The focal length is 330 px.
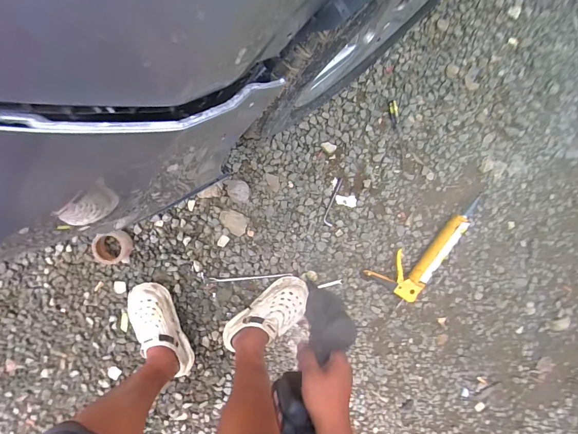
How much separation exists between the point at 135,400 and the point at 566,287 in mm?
1258

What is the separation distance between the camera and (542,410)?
1115 mm

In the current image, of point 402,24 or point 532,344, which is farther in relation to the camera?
point 532,344

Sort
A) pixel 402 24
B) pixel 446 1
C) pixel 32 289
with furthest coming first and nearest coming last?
pixel 32 289
pixel 446 1
pixel 402 24

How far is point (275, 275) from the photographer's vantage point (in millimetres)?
1008

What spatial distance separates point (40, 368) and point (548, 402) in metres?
1.654

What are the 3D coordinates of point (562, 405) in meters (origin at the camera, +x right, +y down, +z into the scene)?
(0.924, 0.637, 1.125)

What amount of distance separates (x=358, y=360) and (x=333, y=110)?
76.8 cm

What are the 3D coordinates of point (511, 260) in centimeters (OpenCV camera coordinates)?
(67.0, 13.2, 100.4)

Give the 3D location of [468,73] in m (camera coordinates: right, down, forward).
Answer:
(0.490, -0.391, 0.911)

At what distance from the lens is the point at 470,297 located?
1.026 metres

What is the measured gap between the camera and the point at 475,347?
3.469ft

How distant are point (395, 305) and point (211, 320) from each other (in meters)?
0.569

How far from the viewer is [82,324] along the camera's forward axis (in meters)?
1.023

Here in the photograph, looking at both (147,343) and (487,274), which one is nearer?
(147,343)

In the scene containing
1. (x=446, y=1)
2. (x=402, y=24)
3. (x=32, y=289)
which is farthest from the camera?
(x=32, y=289)

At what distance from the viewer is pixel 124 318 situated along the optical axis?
39.90 inches

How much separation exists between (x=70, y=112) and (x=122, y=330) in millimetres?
986

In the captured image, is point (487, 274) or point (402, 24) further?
point (487, 274)

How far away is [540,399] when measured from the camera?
1117 mm

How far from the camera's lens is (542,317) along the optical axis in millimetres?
1035

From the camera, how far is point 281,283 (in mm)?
977

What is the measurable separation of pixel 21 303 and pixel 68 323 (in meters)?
0.147
